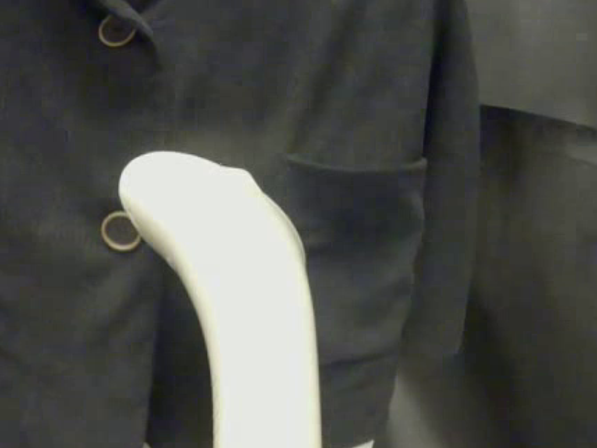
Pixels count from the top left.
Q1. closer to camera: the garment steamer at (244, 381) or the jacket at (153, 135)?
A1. the garment steamer

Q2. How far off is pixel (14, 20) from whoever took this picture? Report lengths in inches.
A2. approx. 7.0 in

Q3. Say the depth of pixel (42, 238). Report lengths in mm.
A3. approx. 206 mm

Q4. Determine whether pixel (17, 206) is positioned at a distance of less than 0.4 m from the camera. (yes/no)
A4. yes

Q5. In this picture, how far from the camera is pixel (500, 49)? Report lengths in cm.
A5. approx. 50.9 cm

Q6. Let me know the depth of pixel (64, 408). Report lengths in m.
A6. approx. 0.215 m

